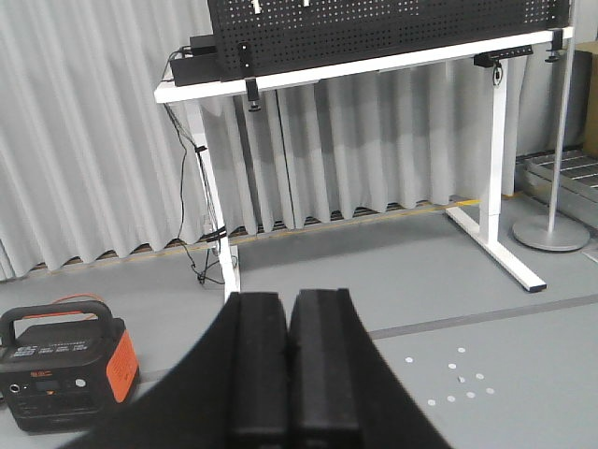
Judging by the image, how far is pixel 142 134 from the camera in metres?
2.007

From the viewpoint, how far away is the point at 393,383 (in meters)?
0.086

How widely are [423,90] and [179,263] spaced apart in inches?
52.42

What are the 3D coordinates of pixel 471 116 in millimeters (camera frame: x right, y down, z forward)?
(829, -396, 2094)

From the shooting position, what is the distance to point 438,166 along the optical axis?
2.151 metres

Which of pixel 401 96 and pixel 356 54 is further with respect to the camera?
pixel 401 96

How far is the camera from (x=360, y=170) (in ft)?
7.139

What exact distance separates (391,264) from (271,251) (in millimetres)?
537

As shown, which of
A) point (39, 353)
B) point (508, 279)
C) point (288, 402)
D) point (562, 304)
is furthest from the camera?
point (508, 279)

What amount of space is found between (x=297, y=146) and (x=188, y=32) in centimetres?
65.1

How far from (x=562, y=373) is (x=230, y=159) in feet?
4.733

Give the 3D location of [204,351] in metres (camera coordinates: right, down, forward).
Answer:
(-0.017, 0.029, 0.092)

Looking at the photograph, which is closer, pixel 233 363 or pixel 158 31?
pixel 233 363

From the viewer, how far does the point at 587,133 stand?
2.080 metres

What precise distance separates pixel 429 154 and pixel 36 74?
5.640ft

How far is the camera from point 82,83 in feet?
6.166

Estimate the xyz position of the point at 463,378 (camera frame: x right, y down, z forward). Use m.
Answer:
(0.481, 0.478, 1.270)

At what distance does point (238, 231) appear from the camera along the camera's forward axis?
7.232 ft

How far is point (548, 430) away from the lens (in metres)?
1.089

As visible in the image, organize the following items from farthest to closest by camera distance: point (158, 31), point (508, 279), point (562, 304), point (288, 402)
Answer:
point (158, 31) → point (508, 279) → point (562, 304) → point (288, 402)

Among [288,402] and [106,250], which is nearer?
[288,402]

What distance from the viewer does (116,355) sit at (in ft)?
4.055

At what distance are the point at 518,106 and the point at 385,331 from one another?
1.290 metres
